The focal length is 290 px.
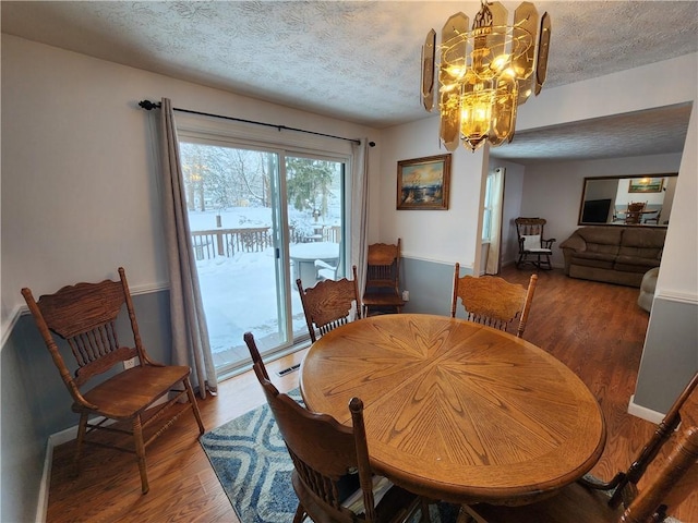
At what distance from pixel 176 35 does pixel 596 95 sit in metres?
2.69

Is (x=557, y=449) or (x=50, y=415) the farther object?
(x=50, y=415)

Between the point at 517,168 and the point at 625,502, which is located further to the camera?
the point at 517,168

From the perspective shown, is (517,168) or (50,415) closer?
(50,415)

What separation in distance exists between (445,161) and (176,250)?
98.3 inches

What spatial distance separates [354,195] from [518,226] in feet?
16.4

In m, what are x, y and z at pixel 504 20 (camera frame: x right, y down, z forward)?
(0.60, -0.93, 1.13)

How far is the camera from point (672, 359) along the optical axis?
1.90 metres

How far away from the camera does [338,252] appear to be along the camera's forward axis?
3.39 meters

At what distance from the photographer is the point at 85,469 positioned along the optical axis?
1634 millimetres

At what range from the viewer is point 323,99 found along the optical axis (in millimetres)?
2451

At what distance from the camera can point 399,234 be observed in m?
3.46

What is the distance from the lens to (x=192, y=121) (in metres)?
2.12

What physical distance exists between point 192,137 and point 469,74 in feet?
6.37

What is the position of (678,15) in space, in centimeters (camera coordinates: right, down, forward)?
(154, -115, 136)

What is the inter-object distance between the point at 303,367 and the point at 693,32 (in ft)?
8.40

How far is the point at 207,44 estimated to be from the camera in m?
1.60

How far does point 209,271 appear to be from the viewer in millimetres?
2441

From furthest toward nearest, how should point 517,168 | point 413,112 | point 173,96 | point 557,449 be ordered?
point 517,168
point 413,112
point 173,96
point 557,449

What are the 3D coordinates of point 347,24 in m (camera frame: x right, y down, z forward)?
(-0.01, -1.16, 1.43)

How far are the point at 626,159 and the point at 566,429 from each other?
274 inches

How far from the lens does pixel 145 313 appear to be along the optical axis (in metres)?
2.09

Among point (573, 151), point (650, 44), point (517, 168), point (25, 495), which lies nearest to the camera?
point (25, 495)
